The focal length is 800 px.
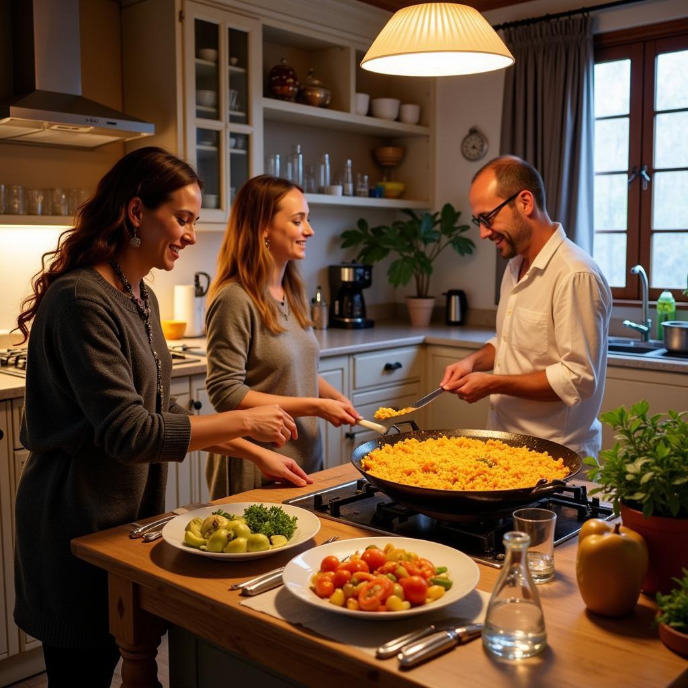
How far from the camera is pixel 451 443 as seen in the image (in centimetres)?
193

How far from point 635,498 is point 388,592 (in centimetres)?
43

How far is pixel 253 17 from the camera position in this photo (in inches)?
152

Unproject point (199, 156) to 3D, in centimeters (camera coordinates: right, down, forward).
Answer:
(-67, -87, 374)

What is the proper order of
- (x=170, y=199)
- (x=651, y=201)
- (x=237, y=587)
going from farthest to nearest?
(x=651, y=201)
(x=170, y=199)
(x=237, y=587)

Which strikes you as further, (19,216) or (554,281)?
(19,216)

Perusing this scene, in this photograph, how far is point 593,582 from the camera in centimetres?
125

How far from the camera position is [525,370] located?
2.54 meters

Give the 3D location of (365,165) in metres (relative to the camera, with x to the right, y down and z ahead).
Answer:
(0.14, -1.14, 5.12)

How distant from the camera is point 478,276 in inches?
194

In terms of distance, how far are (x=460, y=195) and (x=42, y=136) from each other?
2547 millimetres

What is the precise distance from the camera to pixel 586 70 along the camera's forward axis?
4195 mm

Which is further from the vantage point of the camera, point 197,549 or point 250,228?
point 250,228

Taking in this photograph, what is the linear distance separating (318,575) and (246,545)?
0.67 feet

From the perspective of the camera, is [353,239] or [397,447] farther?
[353,239]

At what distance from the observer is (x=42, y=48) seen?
128 inches

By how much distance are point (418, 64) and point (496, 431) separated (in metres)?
0.96

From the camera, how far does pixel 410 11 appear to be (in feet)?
5.98

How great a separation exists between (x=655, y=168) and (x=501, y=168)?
2050 mm

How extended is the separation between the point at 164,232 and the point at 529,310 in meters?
1.25

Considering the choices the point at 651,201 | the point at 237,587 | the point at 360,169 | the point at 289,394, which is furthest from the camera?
the point at 360,169

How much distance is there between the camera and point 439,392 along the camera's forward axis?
8.03 feet

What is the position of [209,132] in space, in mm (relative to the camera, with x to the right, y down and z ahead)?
(-632, -999, 3773)
